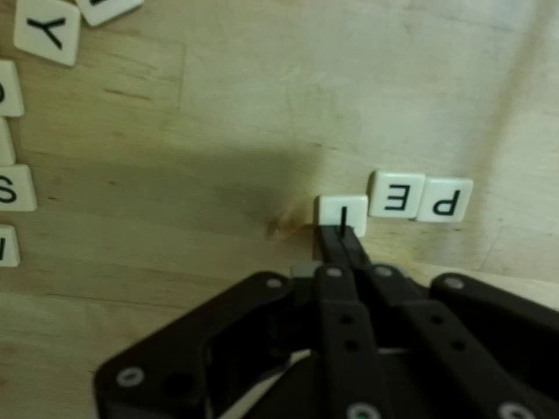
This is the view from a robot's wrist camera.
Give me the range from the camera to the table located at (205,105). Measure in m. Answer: 0.149 meters or so.
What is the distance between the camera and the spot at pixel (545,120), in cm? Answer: 16.0 centimeters.
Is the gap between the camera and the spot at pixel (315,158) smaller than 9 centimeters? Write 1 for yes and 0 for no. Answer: 0
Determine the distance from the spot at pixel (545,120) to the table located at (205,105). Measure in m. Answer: Close to 0.122 meters.
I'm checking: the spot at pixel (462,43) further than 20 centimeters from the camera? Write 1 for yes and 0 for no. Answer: 0
